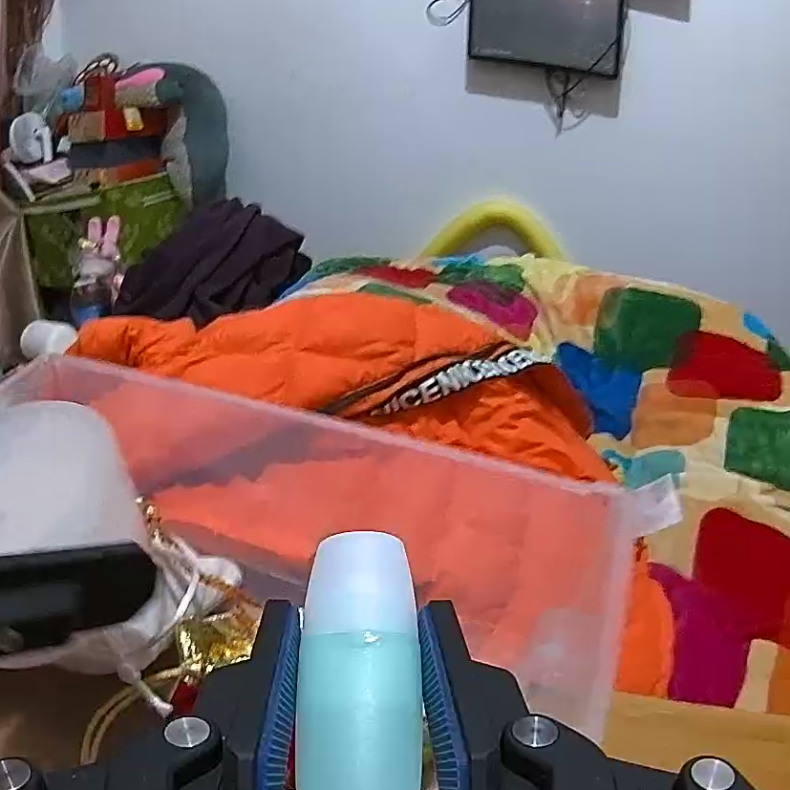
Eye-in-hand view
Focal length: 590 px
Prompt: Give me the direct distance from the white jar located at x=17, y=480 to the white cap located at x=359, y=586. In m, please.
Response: I'd say 0.082 m.

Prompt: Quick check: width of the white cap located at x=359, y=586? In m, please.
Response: Around 0.022 m, I'd say.

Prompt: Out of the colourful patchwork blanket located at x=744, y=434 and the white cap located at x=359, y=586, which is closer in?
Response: Pretty sure it's the white cap.

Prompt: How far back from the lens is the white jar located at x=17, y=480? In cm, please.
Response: The depth is 12.1 cm.

